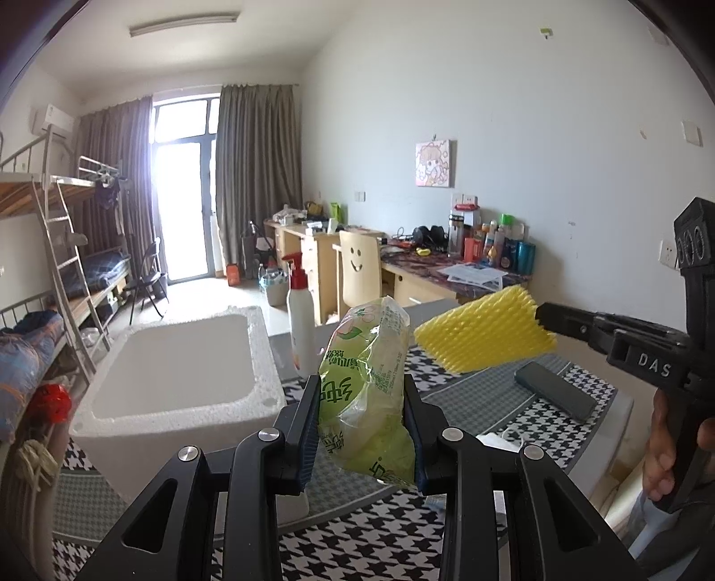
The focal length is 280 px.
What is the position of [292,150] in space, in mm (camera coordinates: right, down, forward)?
(-924, -2217, 3255)

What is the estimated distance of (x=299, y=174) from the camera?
343.1 centimetres

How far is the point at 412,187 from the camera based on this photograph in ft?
5.558

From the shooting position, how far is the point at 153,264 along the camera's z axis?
2.563 meters

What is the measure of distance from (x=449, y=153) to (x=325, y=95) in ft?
6.818

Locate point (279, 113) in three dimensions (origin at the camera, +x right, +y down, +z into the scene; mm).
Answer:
(-1105, -2718, 2948)

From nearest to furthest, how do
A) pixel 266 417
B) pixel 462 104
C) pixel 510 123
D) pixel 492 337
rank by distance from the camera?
pixel 266 417, pixel 492 337, pixel 510 123, pixel 462 104

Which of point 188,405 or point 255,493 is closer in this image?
point 255,493

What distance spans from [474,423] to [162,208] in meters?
3.976

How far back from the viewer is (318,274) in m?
1.935

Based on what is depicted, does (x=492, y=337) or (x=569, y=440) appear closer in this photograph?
(x=492, y=337)

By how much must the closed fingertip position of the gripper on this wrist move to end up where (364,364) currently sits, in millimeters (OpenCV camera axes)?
(2, -14, -22)

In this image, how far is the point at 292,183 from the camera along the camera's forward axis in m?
3.434

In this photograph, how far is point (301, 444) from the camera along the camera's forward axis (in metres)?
0.077

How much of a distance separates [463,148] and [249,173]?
2.910 m

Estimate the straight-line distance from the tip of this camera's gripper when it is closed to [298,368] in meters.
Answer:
0.318

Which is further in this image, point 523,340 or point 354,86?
point 354,86

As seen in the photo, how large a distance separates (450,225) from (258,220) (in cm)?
289.7

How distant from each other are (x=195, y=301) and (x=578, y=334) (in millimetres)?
3220

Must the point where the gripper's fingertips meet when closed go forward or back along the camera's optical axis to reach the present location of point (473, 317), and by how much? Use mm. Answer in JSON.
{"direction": "forward", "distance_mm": 49}

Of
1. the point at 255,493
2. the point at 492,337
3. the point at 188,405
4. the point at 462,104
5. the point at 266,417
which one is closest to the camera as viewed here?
the point at 255,493

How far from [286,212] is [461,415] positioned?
3042mm

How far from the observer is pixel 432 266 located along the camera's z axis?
111.4 centimetres

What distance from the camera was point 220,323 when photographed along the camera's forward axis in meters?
0.269

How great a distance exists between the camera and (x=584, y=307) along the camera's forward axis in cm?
89.2

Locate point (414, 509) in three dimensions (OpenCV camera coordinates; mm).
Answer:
(57, 203, 226)

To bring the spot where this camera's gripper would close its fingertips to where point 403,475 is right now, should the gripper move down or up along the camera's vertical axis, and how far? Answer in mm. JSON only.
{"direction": "down", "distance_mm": 24}
